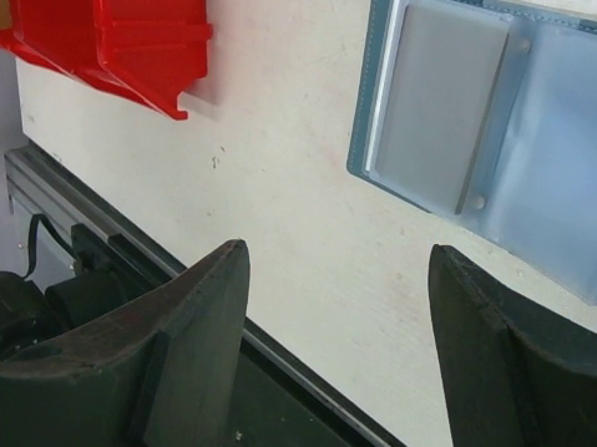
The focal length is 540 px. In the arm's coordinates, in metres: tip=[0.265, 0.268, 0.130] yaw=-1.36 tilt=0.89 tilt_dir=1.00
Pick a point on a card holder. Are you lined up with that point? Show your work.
Card holder: at (536, 112)
Going straight down, the gripper lands at: (517, 169)
Error right in the picture ~ 0.005 m
Error up in the picture ~ 0.025 m
Picture right, in the arm's axes = (cos(yaw), sin(yaw)) = (cos(-1.36), sin(-1.36)) = (0.209, -0.978)
Picture up, in the arm's axes = (-sin(yaw), cos(yaw)) = (0.978, 0.209)
Move = error right * picture right + error up * picture up = 0.005 * (0.209, -0.978) + 0.025 * (0.978, 0.209) = (0.025, 0.000) m
Target = tip + move = (0.265, 0.268) + (0.025, 0.000) = (0.290, 0.268) m
Distance to move = sqrt(0.025**2 + 0.000**2) = 0.025 m
Lined up (within 0.02 m)? 0.025 >= 0.02, so no
